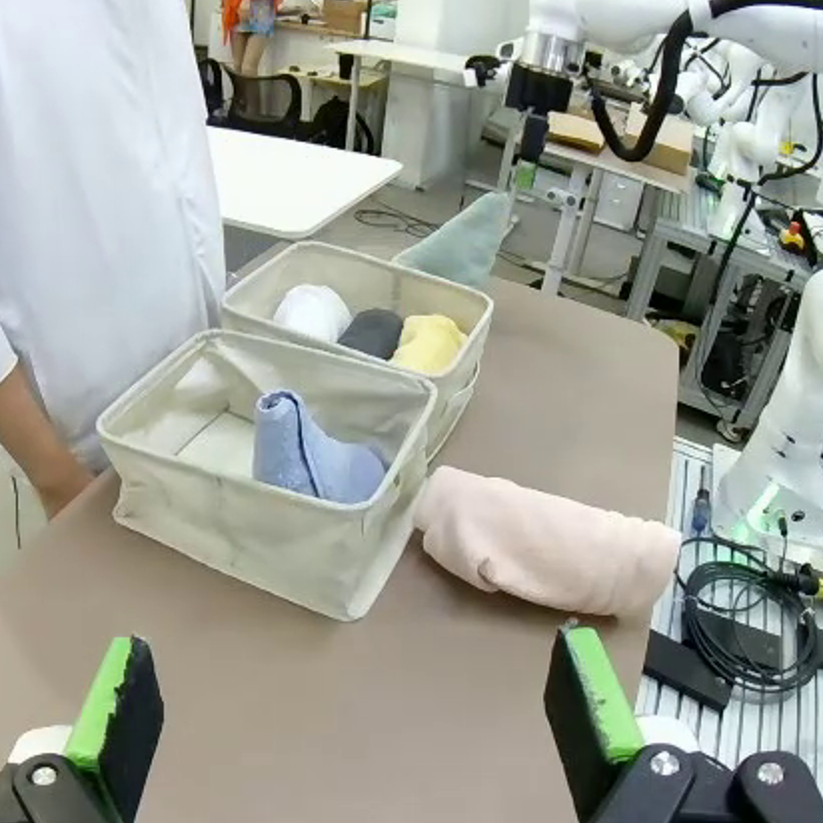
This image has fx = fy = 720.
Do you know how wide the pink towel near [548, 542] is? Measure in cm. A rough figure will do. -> 10 cm wide.
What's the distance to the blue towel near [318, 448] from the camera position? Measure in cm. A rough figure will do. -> Roughly 63 cm from the viewpoint.
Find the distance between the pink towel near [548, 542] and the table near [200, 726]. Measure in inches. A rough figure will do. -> Roughly 14 in in a straight line.
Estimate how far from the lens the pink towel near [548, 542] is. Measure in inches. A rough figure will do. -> Looks like 25 in.
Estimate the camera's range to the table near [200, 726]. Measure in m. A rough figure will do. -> 0.56 m.
